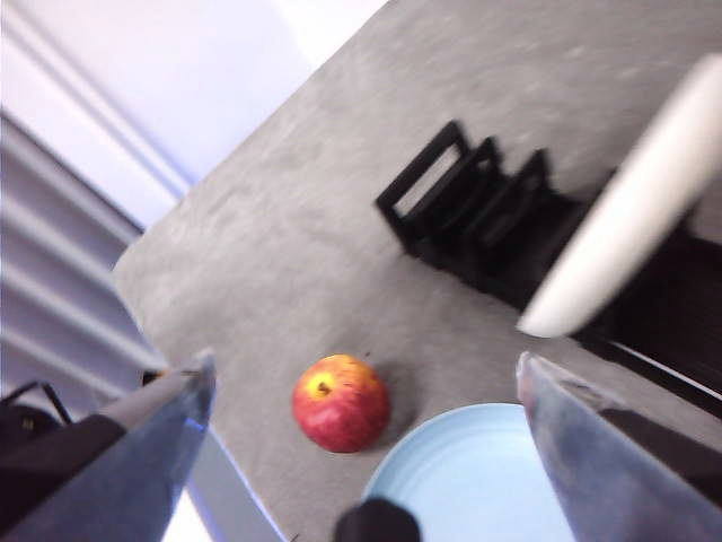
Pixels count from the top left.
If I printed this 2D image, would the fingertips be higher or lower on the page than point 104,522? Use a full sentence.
In the 2D image, the fingertips appear higher than point 104,522.
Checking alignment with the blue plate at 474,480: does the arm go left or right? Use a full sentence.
To reach the blue plate at 474,480, the hand has to go right.
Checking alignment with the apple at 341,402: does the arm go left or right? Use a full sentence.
To reach the apple at 341,402, the hand has to go left.
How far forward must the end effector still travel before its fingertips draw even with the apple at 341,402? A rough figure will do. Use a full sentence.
In the pointing direction, the distance still to close between the jaws and the apple at 341,402 is 0.20 metres.
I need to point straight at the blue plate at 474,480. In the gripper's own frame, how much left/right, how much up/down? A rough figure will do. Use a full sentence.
It's 0.07 metres to the right and 0.20 metres down in the gripper's frame.
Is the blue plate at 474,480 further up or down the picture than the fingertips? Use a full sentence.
In the picture, the blue plate at 474,480 appears further down.
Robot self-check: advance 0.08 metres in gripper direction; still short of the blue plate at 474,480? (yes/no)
Yes
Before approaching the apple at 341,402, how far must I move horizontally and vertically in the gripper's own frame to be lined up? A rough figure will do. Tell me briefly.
Go 0.02 metres to the left and 0.16 metres down.
